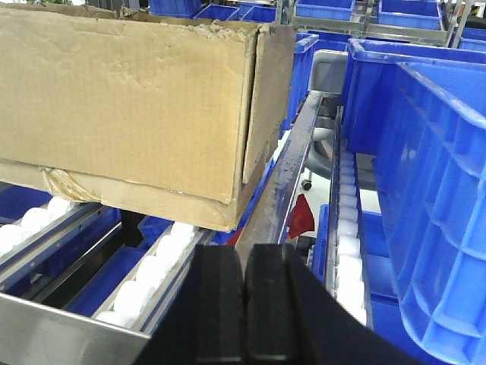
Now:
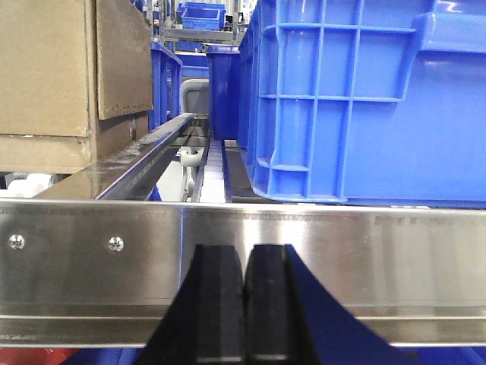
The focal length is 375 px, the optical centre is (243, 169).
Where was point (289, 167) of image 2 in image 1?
[456, 327]
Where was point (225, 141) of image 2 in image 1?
[358, 157]
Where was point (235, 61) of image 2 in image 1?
[386, 70]
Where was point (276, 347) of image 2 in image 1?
on the gripper
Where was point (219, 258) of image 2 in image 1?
on the gripper
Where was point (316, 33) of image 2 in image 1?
out of view
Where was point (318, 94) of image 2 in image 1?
out of view
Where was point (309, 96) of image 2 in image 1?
out of view
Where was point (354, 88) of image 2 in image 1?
out of view
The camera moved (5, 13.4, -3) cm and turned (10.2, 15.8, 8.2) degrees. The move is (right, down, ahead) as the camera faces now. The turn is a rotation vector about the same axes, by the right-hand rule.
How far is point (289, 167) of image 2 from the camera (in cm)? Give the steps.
Same point in image 1: (456, 327)
Lens distortion: small
Without the rotation = (456, 327) rotated by (-10.2, -15.8, -8.2) degrees = (370, 363)
Parallax in y = 363 - 167 = 196 px
Pixels from centre = 363 - 169 = 194 px
Depth = (focal length * move down - pixels from centre * move ahead) / parallax = (375 * 13.4 - 194 * (-3)) / 196 = (5025 - (-582)) / 196 = 5607 / 196 = 28.6 cm
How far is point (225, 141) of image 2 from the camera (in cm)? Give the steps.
Same point in image 1: (358, 157)
Lens distortion: small
Without the rotation = (358, 157) rotated by (-10.2, -15.8, -8.2) degrees = (254, 215)
Parallax in y = 215 - 141 = 74 px
Pixels from centre = 215 - 169 = 46 px
Depth = (focal length * move down - pixels from centre * move ahead) / parallax = (375 * 13.4 - 46 * (-3)) / 74 = (5025 - (-138)) / 74 = 5163 / 74 = 69.8 cm
